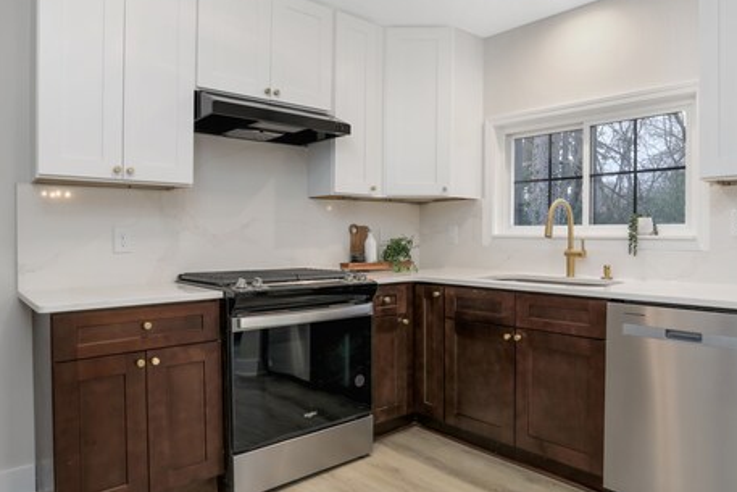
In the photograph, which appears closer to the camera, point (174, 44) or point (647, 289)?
point (647, 289)

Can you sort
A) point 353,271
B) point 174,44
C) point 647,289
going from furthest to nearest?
point 353,271, point 174,44, point 647,289

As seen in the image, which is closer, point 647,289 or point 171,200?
point 647,289

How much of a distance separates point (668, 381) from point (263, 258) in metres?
2.18

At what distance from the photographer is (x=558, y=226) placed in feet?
10.4

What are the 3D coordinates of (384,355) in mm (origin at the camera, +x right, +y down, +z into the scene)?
(96, 604, 2977)

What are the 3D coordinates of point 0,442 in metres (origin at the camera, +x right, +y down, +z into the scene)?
(-1.58, 0.85, 2.49)

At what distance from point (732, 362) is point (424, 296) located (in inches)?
62.4

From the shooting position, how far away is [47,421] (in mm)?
2156

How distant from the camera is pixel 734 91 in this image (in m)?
2.06

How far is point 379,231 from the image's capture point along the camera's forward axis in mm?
3690

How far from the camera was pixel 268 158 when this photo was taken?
3.20 m

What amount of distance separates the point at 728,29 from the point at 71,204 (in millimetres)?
2963

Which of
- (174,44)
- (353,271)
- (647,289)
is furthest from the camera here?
(353,271)

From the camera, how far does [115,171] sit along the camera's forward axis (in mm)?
2424

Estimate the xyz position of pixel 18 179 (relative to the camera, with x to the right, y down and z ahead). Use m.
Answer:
(-1.52, -0.29, 2.51)

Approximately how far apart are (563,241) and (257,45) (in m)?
1.99

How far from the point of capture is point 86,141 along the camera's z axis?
2.36 m

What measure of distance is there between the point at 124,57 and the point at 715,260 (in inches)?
111

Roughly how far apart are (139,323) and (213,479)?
0.81 m

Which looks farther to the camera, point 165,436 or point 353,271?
point 353,271

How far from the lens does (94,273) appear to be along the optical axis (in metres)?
2.66

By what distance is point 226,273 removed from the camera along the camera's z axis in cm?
287
